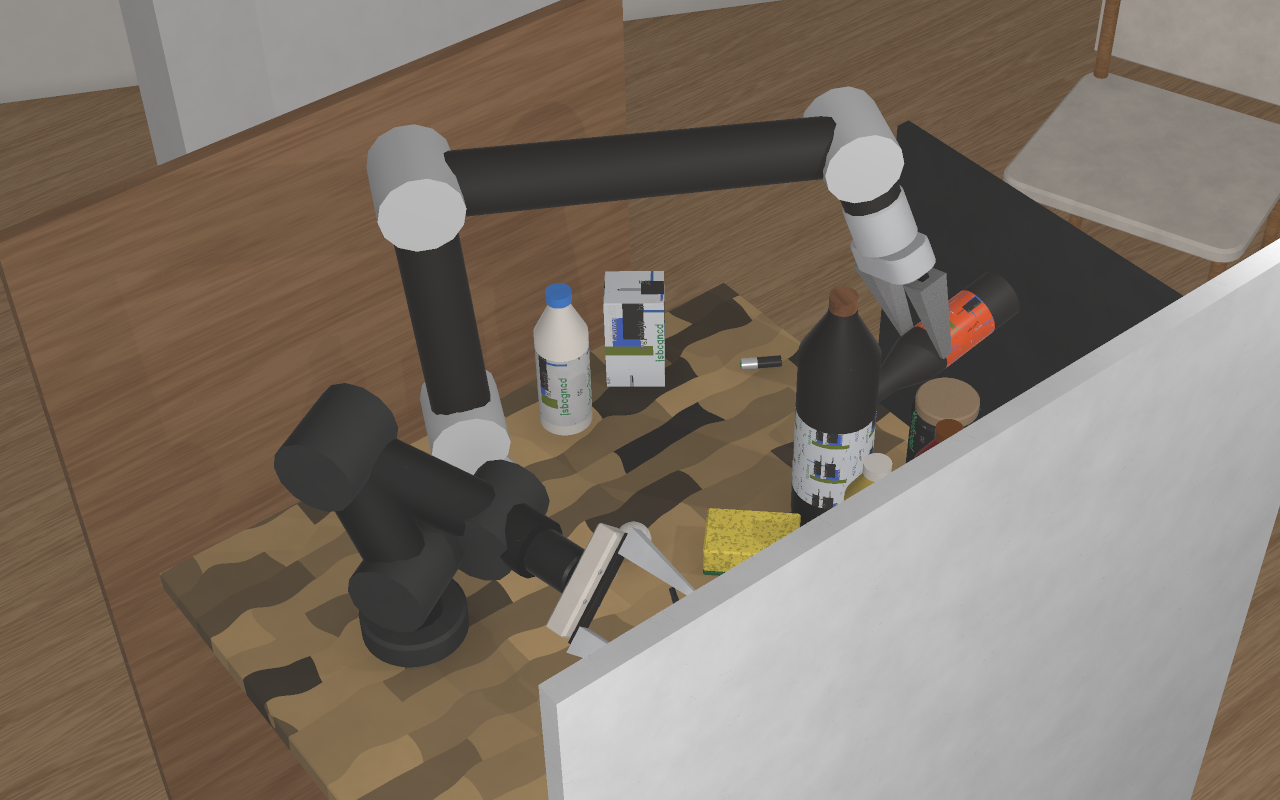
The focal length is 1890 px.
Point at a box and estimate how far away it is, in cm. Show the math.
Position in the image: (634, 328)
Edges: (634, 271), (634, 386)
Span in pixels = 386 - 271 = 115 px
Physical span ≈ 14.5 cm
Depth = focal length * physical span / span in pixels = 1890 * 14.5 / 115 = 238.3 cm
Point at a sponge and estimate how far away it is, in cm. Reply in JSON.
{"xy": [741, 536], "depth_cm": 206.8}
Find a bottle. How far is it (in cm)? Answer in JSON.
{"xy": [965, 331], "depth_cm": 215.1}
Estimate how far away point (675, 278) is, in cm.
388.9
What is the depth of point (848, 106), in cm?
200.3
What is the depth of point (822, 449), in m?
2.036
